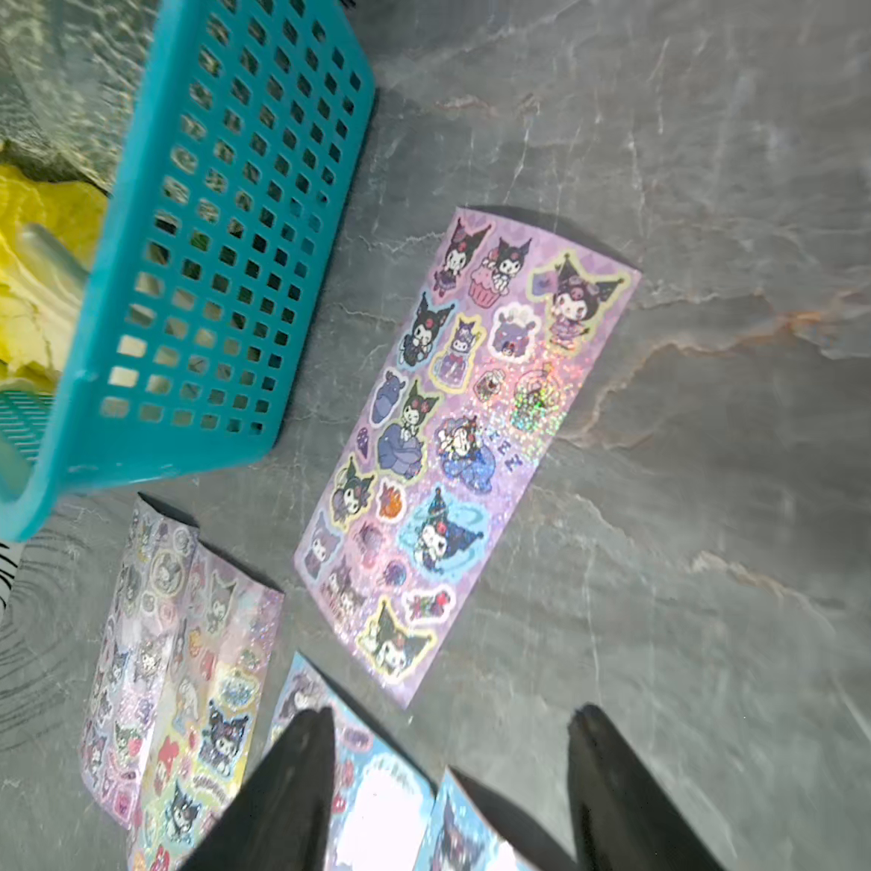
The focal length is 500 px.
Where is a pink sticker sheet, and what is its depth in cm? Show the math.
Position in the image: (504, 331)
Edge pixels: (337, 633), (554, 234)
Apparent size = √((554 − 337)² + (633 − 234)²) = 454 px
Actual size ≈ 17.3 cm
Depth = focal length × actual size ÷ apparent size = 500 × 17.3 ÷ 454 = 19.1 cm
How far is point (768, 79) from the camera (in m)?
0.149
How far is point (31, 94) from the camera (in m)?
0.190
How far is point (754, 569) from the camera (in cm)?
13.4
